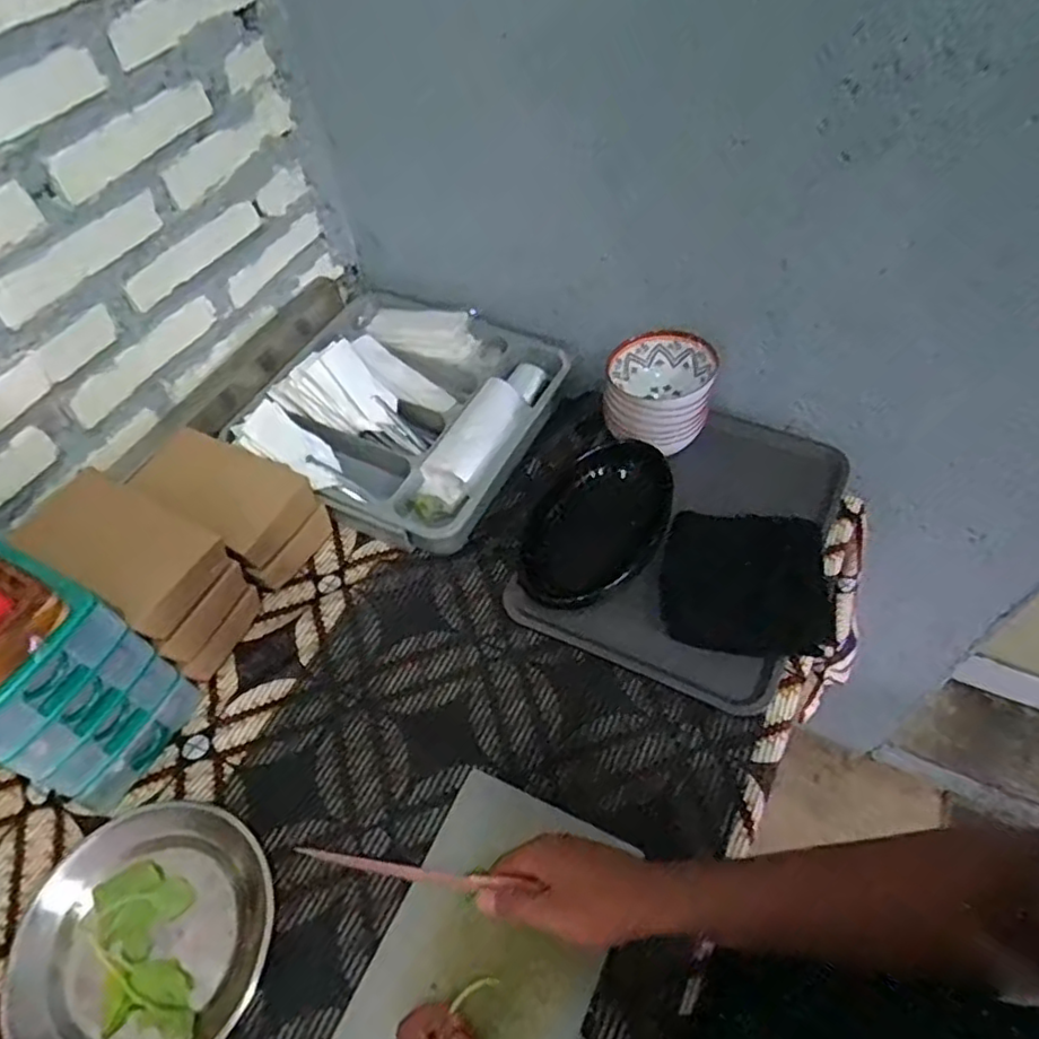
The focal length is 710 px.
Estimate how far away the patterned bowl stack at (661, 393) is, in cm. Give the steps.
Opposite edges: (667, 330), (667, 457)
True size ≈ 14.6 cm
Apparent size = 457 − 330 = 127 px
Distance = focal length × true size / apparent size = 710 × 14.6 / 127 = 81.6 cm
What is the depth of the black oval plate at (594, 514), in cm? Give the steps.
Opposite edges: (661, 453), (532, 600)
True size ≈ 21.5 cm
Apparent size = √((661 − 532)² + (600 − 453)²) = 196 px
Distance = focal length × true size / apparent size = 710 × 21.5 / 196 = 77.9 cm
